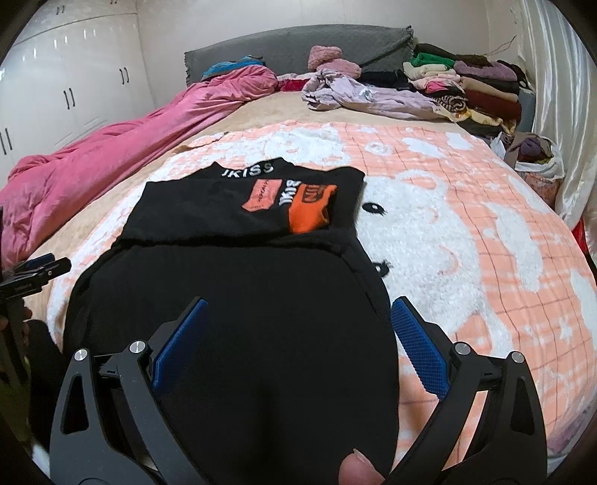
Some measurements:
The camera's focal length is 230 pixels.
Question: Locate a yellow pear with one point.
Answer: Not visible.

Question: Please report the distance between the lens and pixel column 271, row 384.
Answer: Around 15 cm.

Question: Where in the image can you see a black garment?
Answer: column 238, row 283

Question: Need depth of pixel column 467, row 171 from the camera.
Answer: Around 37 cm.

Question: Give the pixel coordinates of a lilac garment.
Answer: column 366, row 97

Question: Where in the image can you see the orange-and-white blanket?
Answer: column 466, row 223

